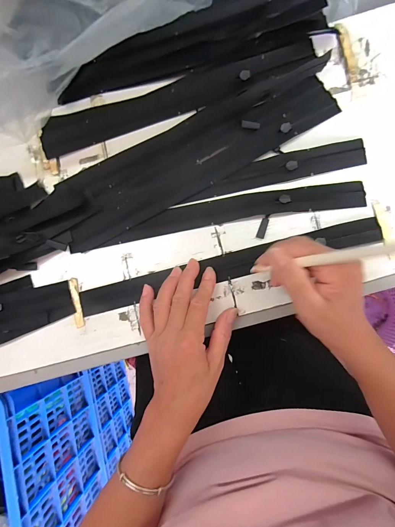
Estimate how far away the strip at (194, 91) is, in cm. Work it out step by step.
Edges: (41, 142), (312, 50)
Physical size ≈ 35.0 cm
Apparent size = √((312 − 41)² + (142 − 50)²) = 286 px
Focal length ≈ 290 px
Distance = focal length × physical size / apparent size = 290 × 35.0 / 286 = 35.5 cm
